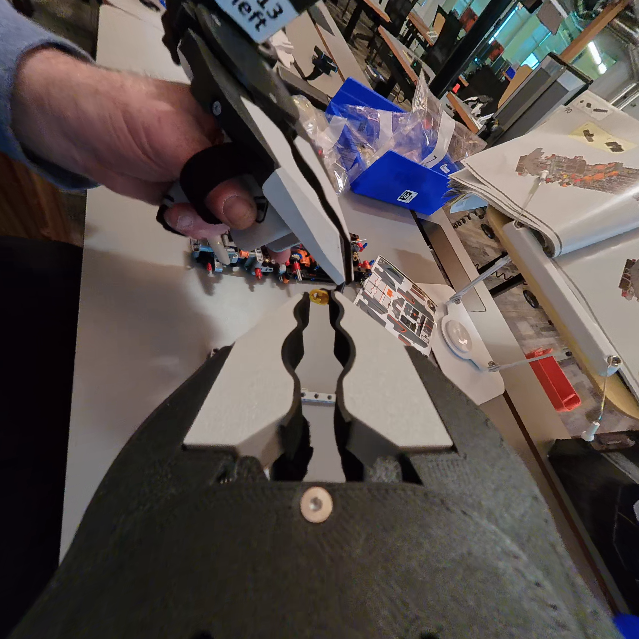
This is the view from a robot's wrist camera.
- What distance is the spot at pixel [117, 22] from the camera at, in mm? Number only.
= 404
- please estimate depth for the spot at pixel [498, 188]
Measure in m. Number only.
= 0.386
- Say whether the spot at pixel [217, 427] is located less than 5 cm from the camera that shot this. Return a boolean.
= false
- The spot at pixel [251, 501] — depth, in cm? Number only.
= 5.0
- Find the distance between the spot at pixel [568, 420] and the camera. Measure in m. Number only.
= 2.279
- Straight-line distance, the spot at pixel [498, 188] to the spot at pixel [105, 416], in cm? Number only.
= 52.4
